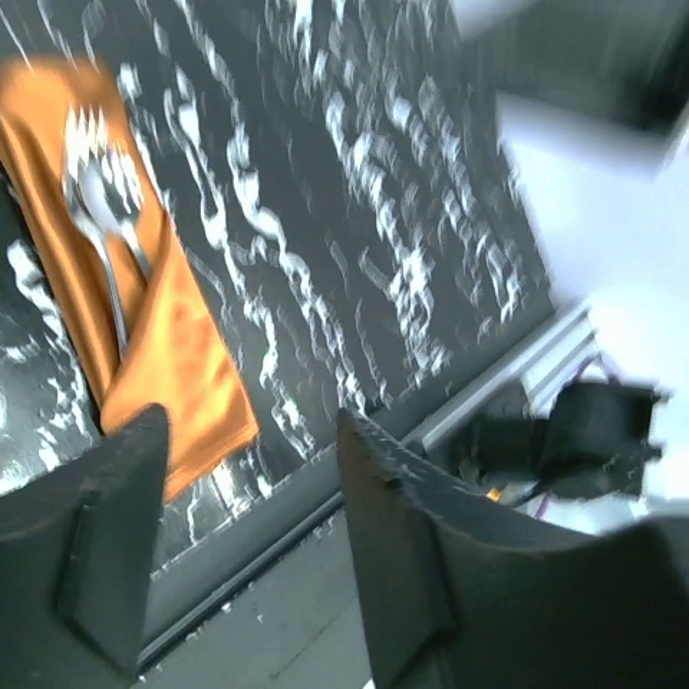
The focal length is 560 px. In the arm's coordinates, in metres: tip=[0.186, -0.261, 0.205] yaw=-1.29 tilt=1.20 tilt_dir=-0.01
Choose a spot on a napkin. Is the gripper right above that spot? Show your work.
Napkin: pixel (177, 366)
Spot straight below the gripper: (48, 453)
Offset right in the picture ≈ 0.063 m
Offset up in the picture ≈ 0.053 m
Picture right, in the arm's axes = (cos(yaw), sin(yaw)) = (cos(-1.29), sin(-1.29)) = (0.277, -0.961)
Picture up, in the arm's axes = (-sin(yaw), cos(yaw)) = (0.961, 0.277)
Move = offset right × picture right + offset up × picture up = 0.063 × (0.277, -0.961) + 0.053 × (0.961, 0.277) = (0.068, -0.046) m
New position = tip + move = (0.186, -0.261) + (0.068, -0.046) = (0.254, -0.307) m
Length of the move = √(0.068² + (-0.046)²) = 0.082 m
Lined up (within 0.02 m)? 0.082 ≥ 0.02, so no
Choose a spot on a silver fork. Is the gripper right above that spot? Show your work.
Silver fork: pixel (81, 135)
Spot straight below the gripper: (48, 453)
Offset right in the picture ≈ -0.010 m, after correcting for the viewing angle (in raw pixels, the point is right of the landing spot)
Offset up in the picture ≈ 0.170 m
Picture right, in the arm's axes = (cos(yaw), sin(yaw)) = (cos(-1.29), sin(-1.29)) = (0.277, -0.961)
Picture up, in the arm's axes = (-sin(yaw), cos(yaw)) = (0.961, 0.277)
Move = offset right × picture right + offset up × picture up = -0.010 × (0.277, -0.961) + 0.170 × (0.961, 0.277) = (0.161, 0.057) m
New position = tip + move = (0.186, -0.261) + (0.161, 0.057) = (0.347, -0.204) m
Length of the move = √(0.161² + 0.057²) = 0.171 m
Lined up (within 0.02 m)? 0.171 ≥ 0.02, so no
